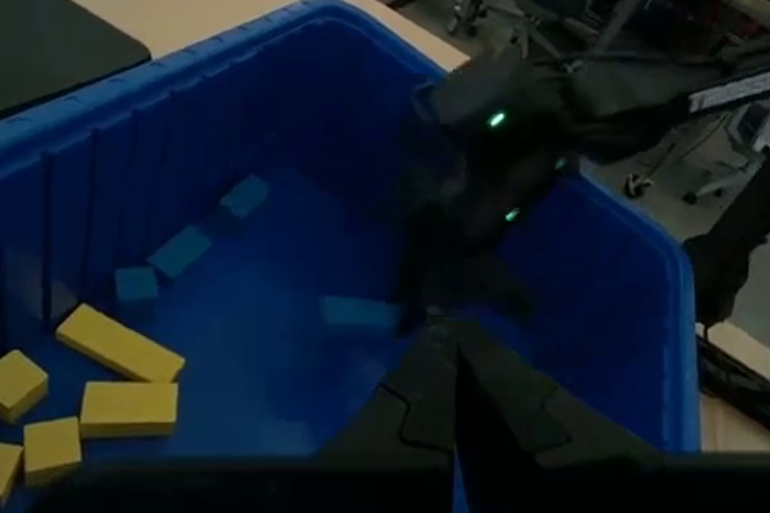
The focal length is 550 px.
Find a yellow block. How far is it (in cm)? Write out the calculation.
Position in the image: (118, 347)
Edge pixels: (65, 318), (174, 378)
Apparent span = √((174 - 65)² + (378 - 318)²) = 124 px
True span ≈ 8.9 cm
Distance from the camera = focal length · true span / apparent span = 550 · 8.9 / 124 = 39.5 cm
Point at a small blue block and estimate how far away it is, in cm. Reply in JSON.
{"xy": [244, 198], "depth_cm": 54.1}
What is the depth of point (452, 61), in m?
1.04
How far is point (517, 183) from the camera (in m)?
0.43
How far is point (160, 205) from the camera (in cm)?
42.8
